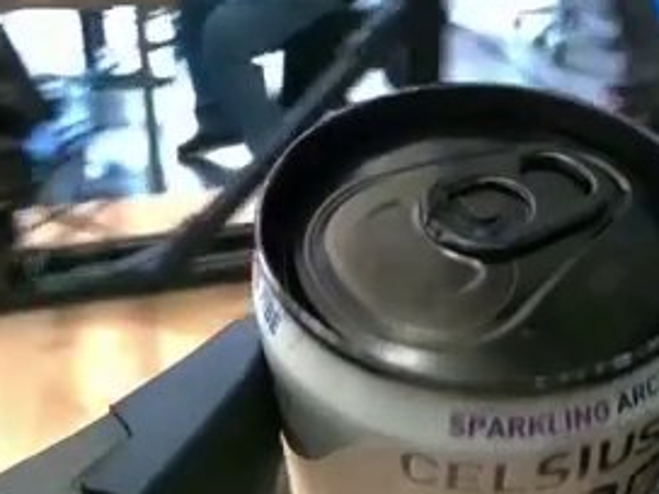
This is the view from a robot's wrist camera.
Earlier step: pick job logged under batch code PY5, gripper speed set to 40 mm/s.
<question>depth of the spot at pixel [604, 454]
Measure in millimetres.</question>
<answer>81</answer>
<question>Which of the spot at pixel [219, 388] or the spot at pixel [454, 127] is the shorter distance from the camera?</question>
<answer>spot at pixel [219, 388]</answer>
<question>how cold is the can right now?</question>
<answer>Can't tell from a photo.</answer>
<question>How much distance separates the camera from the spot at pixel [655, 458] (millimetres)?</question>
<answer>87</answer>
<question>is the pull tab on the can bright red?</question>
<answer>No, it's dark grey or black.</answer>
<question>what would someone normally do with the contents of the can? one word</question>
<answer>Drink</answer>
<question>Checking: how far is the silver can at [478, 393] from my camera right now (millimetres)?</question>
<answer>76</answer>
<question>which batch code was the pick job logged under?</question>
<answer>The pick job was logged under batch code PY5.</answer>
